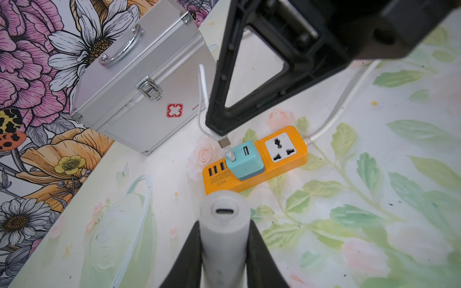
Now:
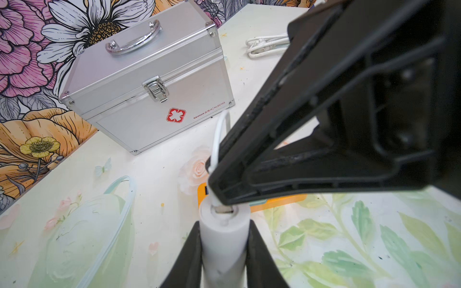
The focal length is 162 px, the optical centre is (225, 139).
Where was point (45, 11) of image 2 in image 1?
[47, 45]
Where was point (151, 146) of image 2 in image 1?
[159, 144]
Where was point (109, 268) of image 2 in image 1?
[140, 255]
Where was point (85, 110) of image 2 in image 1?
[93, 122]
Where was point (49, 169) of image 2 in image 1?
[81, 183]
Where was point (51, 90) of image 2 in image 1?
[67, 113]
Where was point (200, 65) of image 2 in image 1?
[184, 56]
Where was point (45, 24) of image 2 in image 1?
[49, 56]
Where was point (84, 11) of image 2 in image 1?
[79, 35]
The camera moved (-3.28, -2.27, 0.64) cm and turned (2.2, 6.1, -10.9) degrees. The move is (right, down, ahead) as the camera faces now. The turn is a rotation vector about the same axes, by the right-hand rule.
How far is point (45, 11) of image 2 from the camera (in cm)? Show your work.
Match in image 1: (47, 45)
Lens distortion: small, but non-square pixels can throw off triangulation
Depth ~ 32.1 cm
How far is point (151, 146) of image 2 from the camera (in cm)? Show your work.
Match in image 1: (159, 144)
Lens distortion: small
With the camera's turn undone = (159, 144) rotated by (-2.2, -6.1, 10.9) degrees = (138, 136)
Parallax in x = 138 - 151 = -13 px
Pixels from centre = 138 - 225 = -87 px
Depth = (focal length * move right - pixels from centre * move ahead) / parallax = (162 * (-3.28) - (-87) * 0.64) / (-13) = (-531.36 - (-55.68)) / (-13) = -475.68 / (-13) = 36.6 cm
